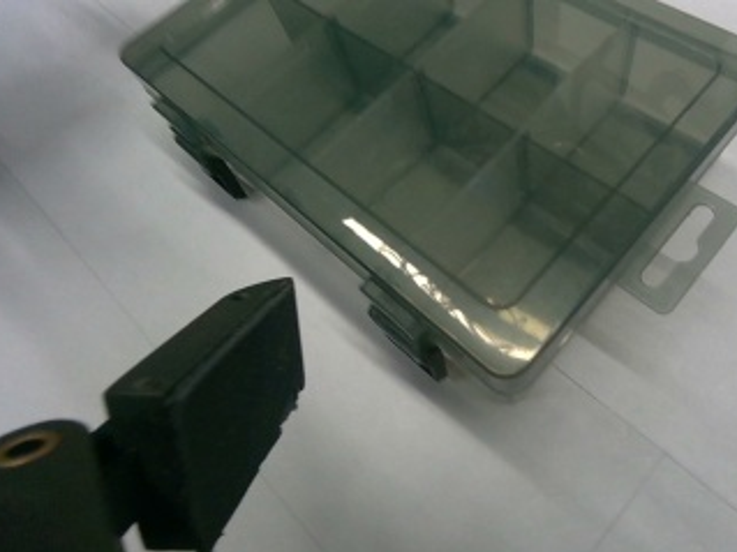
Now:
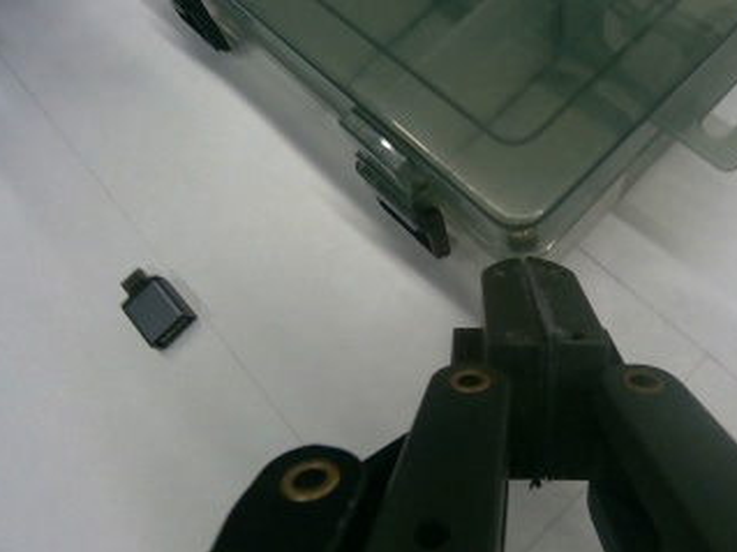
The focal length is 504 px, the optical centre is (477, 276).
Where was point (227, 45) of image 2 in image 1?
[243, 192]
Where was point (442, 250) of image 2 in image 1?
[441, 375]
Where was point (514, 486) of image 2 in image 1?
out of view
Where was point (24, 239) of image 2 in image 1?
[59, 372]
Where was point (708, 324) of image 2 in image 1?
[662, 426]
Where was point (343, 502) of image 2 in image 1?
on the gripper
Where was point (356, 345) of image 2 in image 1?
[369, 459]
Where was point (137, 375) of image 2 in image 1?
hidden
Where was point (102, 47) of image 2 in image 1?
[129, 194]
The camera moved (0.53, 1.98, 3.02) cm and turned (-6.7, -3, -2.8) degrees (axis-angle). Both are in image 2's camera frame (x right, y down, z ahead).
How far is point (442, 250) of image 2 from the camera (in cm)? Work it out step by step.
Same point in image 1: (441, 375)
Lens distortion: small
Corrected for the turn = (441, 375) rotated by (6.7, 3, 2.8) degrees = (465, 314)
Disparity in y = 314 - 250 = 64 px
Pixels from centre = 314 - 276 = 38 px
Depth = (focal length * move down - pixels from centre * move ahead) / disparity = (504 * 1.98 - 38 * 3.02) / 64 = (997.92 - 114.76) / 64 = 883.16 / 64 = 13.8 cm
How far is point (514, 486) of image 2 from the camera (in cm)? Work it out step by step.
Same point in image 1: out of view, so can't triangulate
Depth by eye ~ 12.6 cm
